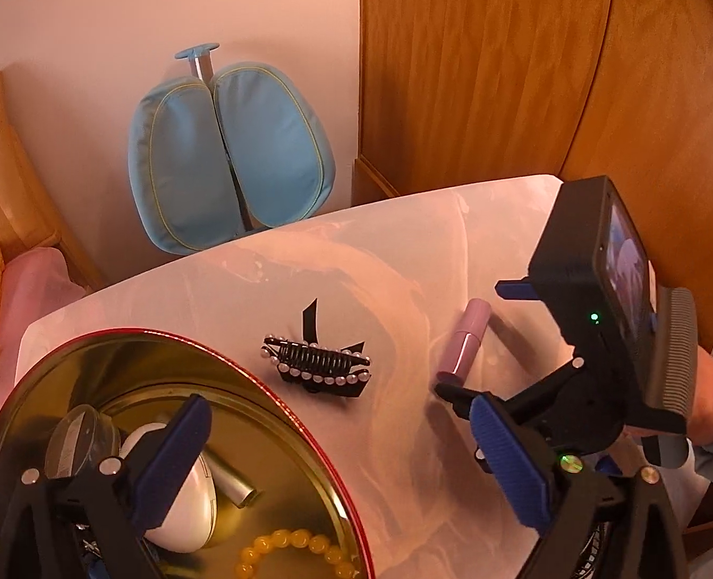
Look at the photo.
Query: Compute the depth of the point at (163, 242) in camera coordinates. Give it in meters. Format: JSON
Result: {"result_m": 0.592}
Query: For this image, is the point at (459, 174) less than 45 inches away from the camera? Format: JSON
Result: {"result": true}
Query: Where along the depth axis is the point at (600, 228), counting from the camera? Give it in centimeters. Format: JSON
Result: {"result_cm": 9.6}
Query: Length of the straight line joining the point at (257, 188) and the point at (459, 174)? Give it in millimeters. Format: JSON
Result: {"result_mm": 454}
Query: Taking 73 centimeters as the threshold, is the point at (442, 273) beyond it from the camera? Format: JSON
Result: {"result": false}
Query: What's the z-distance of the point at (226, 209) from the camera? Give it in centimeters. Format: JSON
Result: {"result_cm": 66.5}
